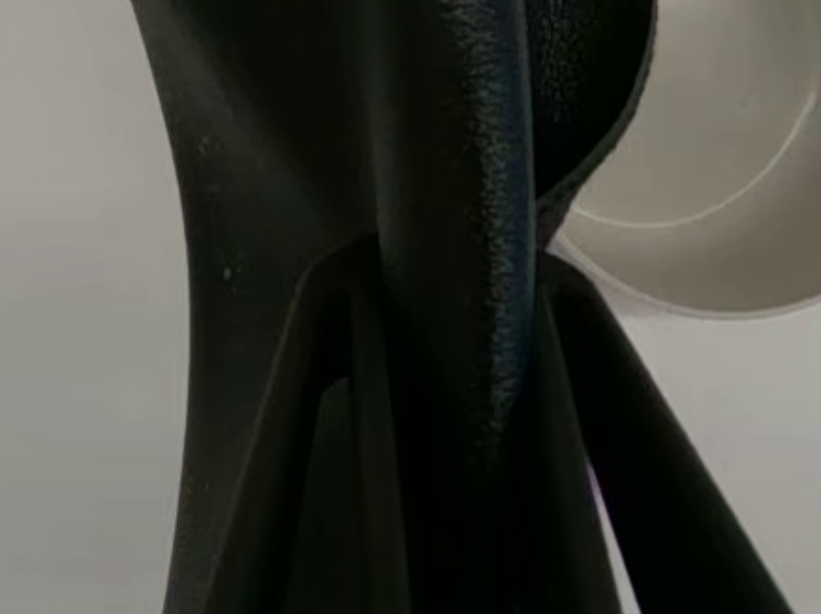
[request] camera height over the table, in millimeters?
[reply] 300 millimetres.
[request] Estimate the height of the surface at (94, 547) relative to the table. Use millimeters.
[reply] 0 millimetres.
